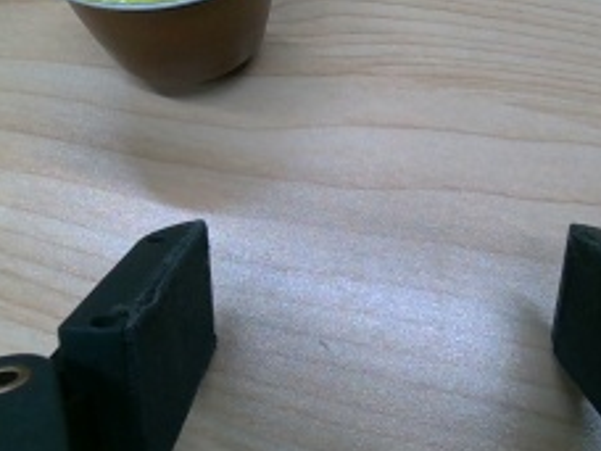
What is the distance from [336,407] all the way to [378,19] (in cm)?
9.9

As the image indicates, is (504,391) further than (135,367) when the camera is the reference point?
Yes

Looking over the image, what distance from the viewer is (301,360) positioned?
0.339ft

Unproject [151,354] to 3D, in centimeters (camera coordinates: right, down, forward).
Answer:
(-1.7, 1.5, 6.7)

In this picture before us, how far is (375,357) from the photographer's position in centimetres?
10.3

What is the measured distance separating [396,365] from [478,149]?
53 mm

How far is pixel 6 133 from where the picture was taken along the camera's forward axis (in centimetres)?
13.4

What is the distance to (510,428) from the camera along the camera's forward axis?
0.312ft

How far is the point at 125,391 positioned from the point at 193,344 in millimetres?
20

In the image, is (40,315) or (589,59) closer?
(40,315)

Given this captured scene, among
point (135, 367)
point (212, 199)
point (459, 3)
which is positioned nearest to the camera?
point (135, 367)

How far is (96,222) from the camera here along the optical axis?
4.74 inches

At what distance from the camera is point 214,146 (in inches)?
5.08

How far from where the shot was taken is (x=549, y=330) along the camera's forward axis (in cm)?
10.3

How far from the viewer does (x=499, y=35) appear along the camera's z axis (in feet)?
0.468

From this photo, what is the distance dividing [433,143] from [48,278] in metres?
0.084

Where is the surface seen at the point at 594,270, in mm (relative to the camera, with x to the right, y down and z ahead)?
(42, 6, 79)

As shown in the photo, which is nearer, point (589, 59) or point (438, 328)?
point (438, 328)

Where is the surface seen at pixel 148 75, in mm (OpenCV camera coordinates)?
(-32, -32, 127)

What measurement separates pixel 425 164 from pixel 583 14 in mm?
66

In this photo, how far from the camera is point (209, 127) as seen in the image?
0.132 meters

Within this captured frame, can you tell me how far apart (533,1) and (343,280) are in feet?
0.313

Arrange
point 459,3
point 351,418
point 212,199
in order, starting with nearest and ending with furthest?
point 351,418
point 212,199
point 459,3
